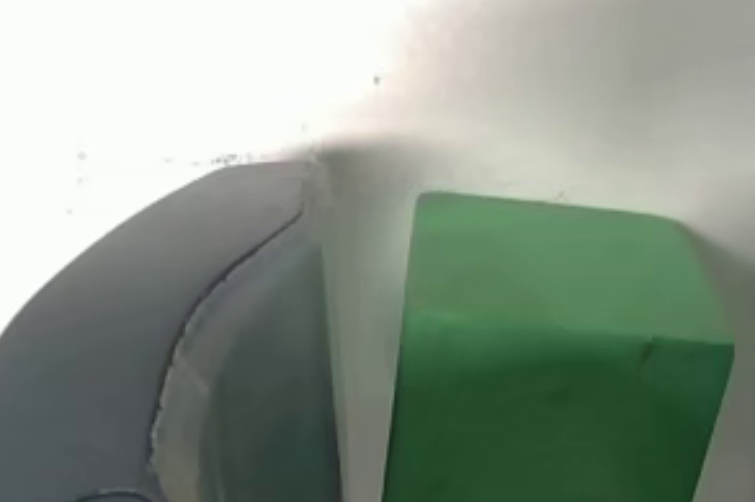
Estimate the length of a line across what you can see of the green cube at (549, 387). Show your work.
True span ≈ 3.8 cm
Edge pixels: (398, 371), (718, 406)
Span in pixels = √((718 − 398)² + (406 − 371)²) = 322 px
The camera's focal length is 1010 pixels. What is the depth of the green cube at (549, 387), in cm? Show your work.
Depth = focal length × true span ÷ span in pixels = 1010 × 3.8 ÷ 322 = 11.9 cm
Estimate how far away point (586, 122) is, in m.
0.149
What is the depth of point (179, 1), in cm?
14.9
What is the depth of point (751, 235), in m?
0.153
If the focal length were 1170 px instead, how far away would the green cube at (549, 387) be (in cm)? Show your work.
Depth = focal length × true span ÷ span in pixels = 1170 × 3.8 ÷ 322 = 13.8 cm
